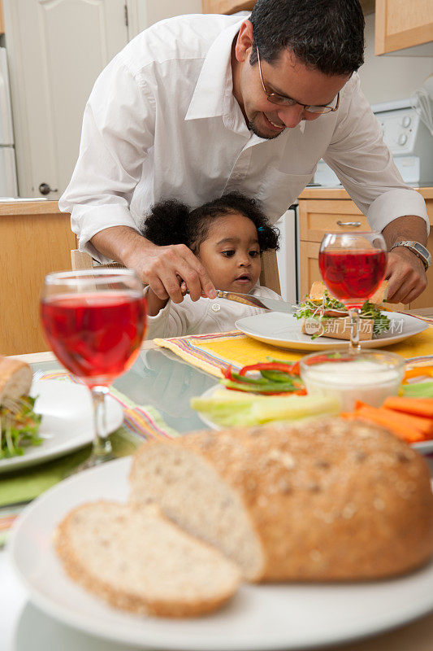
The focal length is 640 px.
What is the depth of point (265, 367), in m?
0.940
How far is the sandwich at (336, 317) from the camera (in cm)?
120.9
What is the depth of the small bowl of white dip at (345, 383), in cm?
74.2
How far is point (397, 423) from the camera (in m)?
0.626
